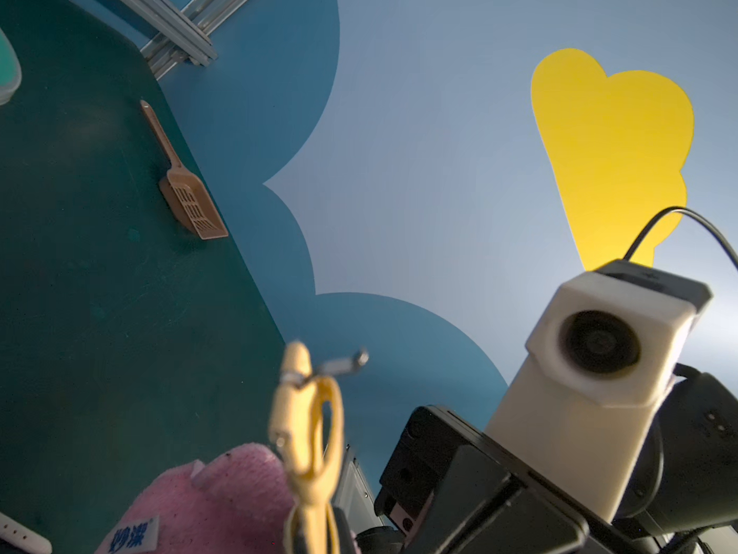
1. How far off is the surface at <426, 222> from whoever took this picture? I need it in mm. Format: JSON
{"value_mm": 622}
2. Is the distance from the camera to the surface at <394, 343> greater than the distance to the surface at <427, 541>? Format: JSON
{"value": true}
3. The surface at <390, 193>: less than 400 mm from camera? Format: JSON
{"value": false}
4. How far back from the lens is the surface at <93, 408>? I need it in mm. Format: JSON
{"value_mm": 247}
